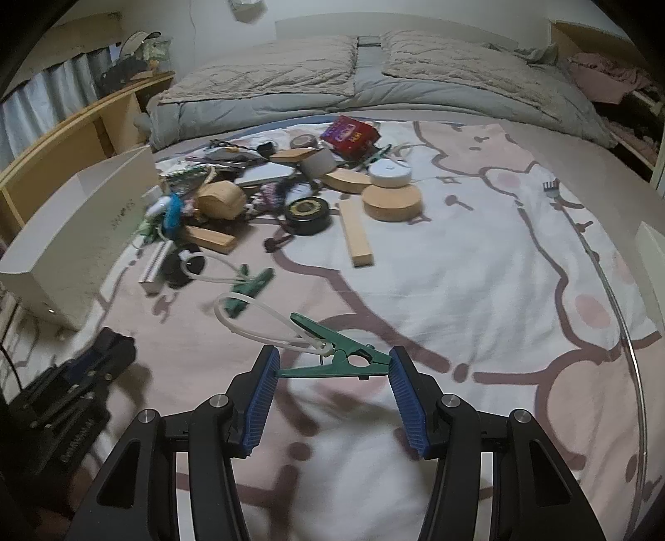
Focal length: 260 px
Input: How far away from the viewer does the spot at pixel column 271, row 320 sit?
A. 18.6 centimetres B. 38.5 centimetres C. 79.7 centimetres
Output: A. 18.6 centimetres
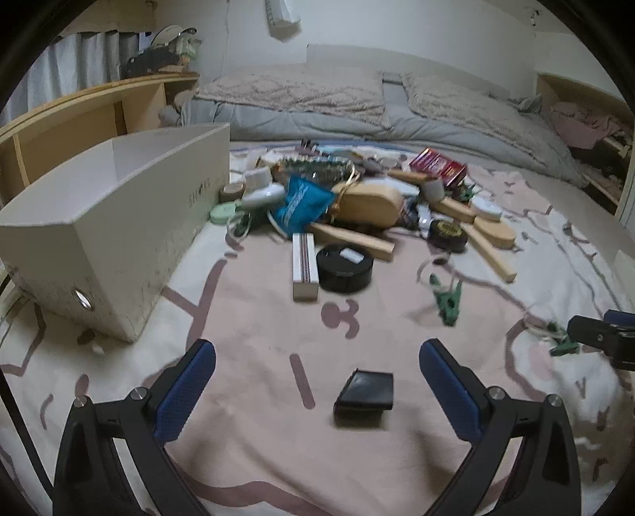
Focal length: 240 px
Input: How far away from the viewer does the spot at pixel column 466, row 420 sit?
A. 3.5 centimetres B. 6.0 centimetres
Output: B. 6.0 centimetres
